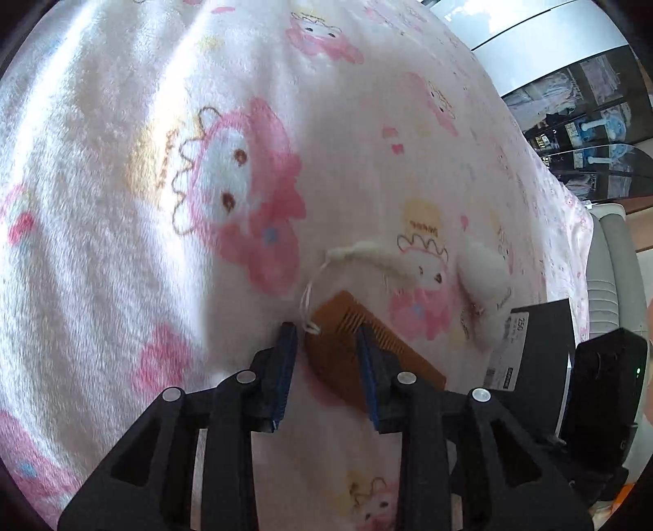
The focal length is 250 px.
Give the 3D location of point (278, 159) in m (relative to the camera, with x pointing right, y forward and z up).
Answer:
(-0.023, 0.111, 0.051)

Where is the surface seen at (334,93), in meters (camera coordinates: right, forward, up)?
(0.007, 0.139, 0.115)

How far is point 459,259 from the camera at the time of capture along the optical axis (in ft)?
0.624

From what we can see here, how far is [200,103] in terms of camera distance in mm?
90

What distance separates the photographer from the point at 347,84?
0.485ft

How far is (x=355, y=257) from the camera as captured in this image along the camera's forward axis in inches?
5.24

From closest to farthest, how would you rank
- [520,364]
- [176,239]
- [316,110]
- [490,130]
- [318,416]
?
[176,239] → [318,416] → [316,110] → [520,364] → [490,130]

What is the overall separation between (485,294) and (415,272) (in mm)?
72

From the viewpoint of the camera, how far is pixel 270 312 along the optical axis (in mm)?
103

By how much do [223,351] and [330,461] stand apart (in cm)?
8.5

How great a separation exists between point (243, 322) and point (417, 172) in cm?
16.7

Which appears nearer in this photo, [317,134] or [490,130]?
[317,134]

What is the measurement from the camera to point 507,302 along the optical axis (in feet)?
0.598

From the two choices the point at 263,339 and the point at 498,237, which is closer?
the point at 263,339

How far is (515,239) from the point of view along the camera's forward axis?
310 millimetres

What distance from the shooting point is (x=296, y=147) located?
0.386 feet

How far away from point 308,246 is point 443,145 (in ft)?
0.653

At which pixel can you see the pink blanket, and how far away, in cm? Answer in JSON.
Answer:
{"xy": [123, 171], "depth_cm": 7.1}

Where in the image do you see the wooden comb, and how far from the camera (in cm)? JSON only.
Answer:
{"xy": [347, 347], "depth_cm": 11.8}
